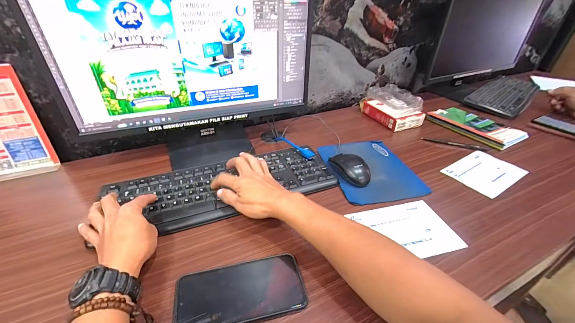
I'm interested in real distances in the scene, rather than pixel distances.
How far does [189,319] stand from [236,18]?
50.8 centimetres

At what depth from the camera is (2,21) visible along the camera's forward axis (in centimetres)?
44.8

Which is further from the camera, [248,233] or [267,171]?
[267,171]

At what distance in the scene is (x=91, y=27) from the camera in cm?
42.6

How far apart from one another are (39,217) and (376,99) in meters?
0.837

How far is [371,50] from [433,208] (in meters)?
0.568

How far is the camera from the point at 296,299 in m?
0.332

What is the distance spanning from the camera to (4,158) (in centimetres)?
52.5

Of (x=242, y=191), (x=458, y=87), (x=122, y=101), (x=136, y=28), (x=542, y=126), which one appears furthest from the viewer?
(x=458, y=87)

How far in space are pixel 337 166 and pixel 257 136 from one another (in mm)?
245

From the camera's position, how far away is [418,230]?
0.437 metres

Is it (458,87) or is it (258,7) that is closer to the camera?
(258,7)

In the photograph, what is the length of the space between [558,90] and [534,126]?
22.3cm

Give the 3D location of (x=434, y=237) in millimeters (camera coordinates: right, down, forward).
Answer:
(237, 123, 418)

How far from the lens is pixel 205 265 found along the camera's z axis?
38.2cm

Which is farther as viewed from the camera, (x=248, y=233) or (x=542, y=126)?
(x=542, y=126)

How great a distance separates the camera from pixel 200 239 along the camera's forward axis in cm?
41.7

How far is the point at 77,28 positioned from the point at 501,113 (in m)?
1.099

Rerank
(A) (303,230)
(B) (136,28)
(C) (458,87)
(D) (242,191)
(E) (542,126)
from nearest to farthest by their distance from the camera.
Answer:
(A) (303,230), (D) (242,191), (B) (136,28), (E) (542,126), (C) (458,87)

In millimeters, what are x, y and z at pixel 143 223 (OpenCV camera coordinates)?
(-200, 86, 354)

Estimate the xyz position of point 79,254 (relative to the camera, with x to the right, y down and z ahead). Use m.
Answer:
(-0.329, 0.146, 0.401)

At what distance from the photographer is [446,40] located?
1067 mm

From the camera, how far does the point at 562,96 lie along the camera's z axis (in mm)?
852
